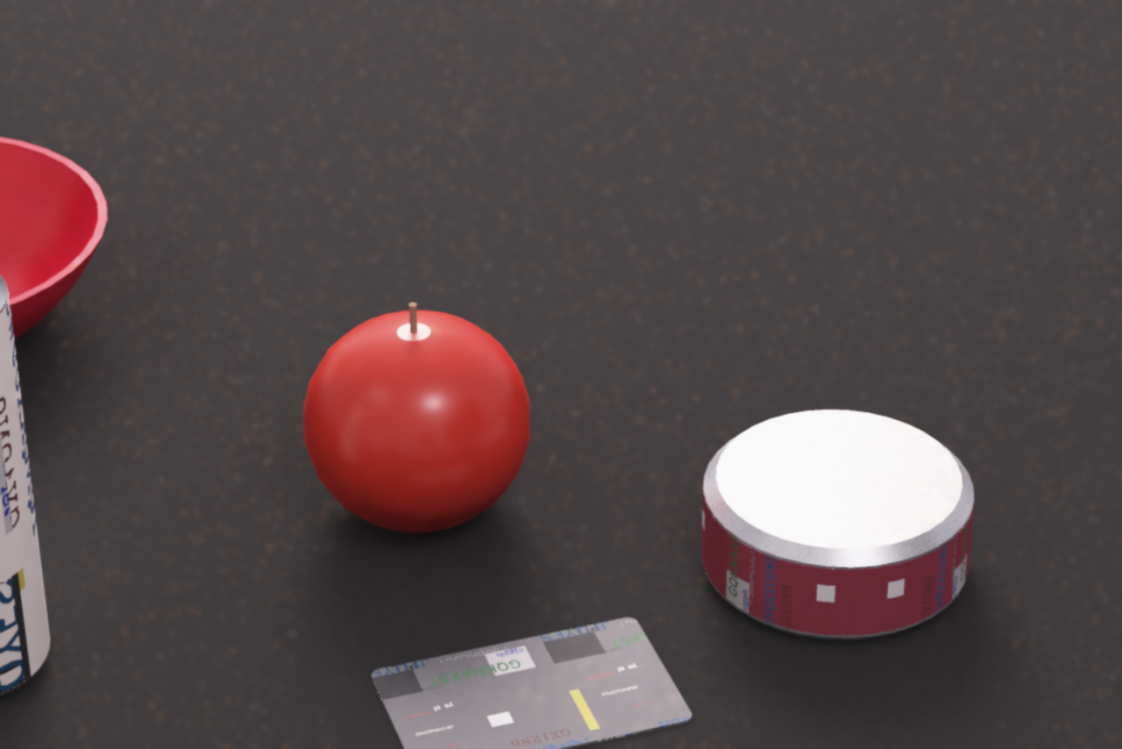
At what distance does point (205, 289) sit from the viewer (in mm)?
1125

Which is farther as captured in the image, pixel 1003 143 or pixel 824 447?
pixel 1003 143

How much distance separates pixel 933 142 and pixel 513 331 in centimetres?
22.0

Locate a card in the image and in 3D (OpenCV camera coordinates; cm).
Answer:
(535, 692), at (-0.8, 9.6, 92.1)

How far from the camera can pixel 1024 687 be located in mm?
923

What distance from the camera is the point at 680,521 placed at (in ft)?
3.27

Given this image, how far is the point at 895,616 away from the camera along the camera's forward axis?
936mm

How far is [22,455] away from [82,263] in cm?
18.6

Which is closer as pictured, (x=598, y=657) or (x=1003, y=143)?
(x=598, y=657)

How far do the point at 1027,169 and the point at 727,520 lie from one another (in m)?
0.32

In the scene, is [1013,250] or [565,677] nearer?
[565,677]

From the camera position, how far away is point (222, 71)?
4.187ft

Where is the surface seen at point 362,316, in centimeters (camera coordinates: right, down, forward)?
(-7.2, -2.1, 110.8)

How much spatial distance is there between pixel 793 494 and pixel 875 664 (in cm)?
5.9

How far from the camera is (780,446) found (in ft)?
3.19

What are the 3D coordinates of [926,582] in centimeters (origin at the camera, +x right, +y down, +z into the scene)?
(11.3, 6.4, 93.6)

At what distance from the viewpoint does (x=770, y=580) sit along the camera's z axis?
93.4 cm

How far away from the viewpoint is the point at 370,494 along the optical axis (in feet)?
3.15
